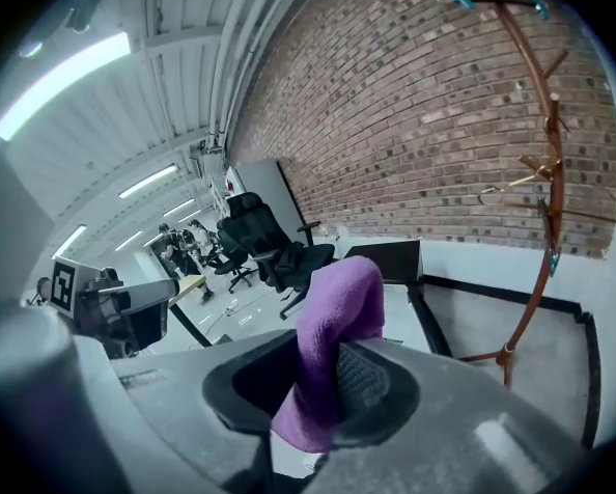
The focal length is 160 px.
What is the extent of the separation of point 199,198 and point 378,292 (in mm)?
5332

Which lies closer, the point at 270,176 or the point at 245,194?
the point at 245,194

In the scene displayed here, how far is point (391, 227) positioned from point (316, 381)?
121.8cm

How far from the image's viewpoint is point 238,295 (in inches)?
85.52

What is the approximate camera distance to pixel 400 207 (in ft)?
3.124

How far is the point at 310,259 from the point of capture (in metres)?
1.194

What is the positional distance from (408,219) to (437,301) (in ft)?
1.972

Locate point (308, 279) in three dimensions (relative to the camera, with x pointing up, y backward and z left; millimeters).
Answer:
(-203, -957, -2)

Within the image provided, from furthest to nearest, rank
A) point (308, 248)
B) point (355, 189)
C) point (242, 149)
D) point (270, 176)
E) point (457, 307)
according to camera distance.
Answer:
point (242, 149), point (270, 176), point (308, 248), point (355, 189), point (457, 307)

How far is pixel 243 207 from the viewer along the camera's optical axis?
47.99 inches

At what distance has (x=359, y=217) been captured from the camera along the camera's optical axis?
4.268ft

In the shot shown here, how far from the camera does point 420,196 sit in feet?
2.661

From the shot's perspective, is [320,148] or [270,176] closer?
[320,148]

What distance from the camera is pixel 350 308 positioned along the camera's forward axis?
8.8 cm

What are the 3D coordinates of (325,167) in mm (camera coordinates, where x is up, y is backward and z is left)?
(704, -1302, -146)

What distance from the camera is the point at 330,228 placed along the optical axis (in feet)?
5.580

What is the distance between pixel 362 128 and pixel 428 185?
0.558 meters
